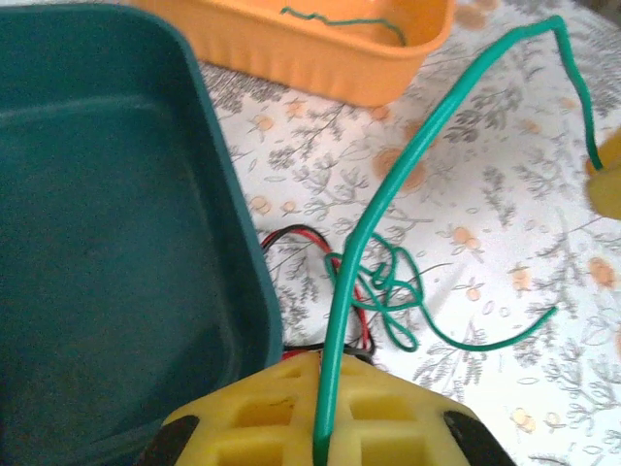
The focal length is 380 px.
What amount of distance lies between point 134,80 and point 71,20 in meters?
0.05

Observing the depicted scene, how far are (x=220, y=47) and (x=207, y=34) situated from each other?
0.041 feet

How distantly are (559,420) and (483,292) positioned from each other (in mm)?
82

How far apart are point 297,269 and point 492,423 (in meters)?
0.14

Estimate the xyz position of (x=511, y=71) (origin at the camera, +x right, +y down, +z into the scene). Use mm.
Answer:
(186, -152, 351)

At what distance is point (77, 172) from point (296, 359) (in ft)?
0.71

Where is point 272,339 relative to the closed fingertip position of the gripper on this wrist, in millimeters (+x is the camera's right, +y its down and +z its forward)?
(-18, 7, 53)

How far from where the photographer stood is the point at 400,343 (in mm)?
220

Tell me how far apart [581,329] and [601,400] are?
42mm

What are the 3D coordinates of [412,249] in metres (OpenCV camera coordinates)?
(0.066, 0.011, 0.251)

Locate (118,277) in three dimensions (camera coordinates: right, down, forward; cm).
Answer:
(-10.9, 2.4, 21.0)

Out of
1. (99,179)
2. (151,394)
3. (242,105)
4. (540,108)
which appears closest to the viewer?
(151,394)

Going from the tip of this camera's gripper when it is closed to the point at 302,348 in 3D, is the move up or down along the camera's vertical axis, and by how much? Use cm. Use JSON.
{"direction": "down", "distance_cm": 3.0}

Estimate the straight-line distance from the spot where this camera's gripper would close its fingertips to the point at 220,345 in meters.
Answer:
0.12

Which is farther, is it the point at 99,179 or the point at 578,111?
the point at 578,111

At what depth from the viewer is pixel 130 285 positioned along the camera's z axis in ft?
0.69

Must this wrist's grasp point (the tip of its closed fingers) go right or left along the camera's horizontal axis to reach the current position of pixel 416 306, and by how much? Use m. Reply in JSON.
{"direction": "right", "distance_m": 0.062}

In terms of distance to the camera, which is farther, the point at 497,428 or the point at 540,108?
the point at 540,108

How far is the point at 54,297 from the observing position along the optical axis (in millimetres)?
200

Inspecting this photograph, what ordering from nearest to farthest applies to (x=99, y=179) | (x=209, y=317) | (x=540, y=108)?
(x=209, y=317) < (x=99, y=179) < (x=540, y=108)

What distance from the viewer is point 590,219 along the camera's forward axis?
0.943 ft

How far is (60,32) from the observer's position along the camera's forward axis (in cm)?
22.0

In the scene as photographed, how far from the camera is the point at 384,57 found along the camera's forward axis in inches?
9.52

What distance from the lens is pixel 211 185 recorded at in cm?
22.3

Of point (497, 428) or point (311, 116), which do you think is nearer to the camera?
point (497, 428)

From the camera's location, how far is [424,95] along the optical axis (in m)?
0.32

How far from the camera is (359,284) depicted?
234 mm
